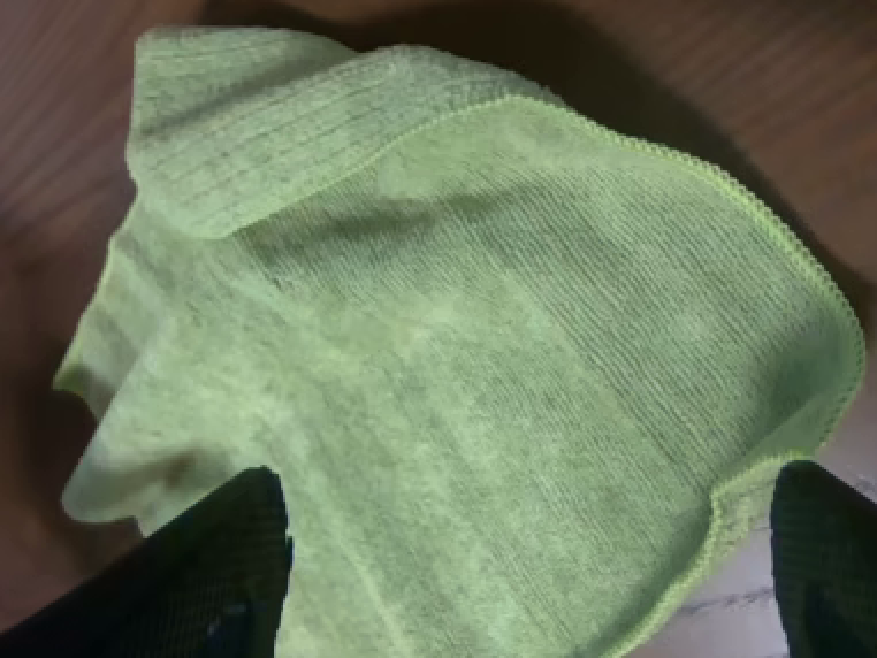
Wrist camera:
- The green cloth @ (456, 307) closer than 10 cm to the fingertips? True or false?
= false
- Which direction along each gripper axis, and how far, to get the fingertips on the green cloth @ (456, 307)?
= left by 2.0 cm, down by 4.5 cm, forward by 13.9 cm
